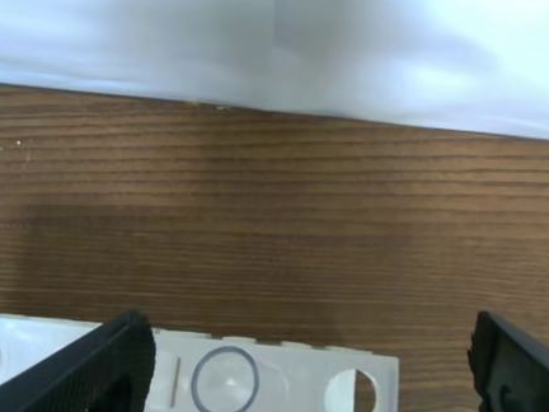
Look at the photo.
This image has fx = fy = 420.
How much must you move, and which ways, to put your fingers on the test tube at pixel column 224, row 379, in meters? No need to be exact.
Left: 0.03 m, down: 0.04 m, forward: 0.02 m.
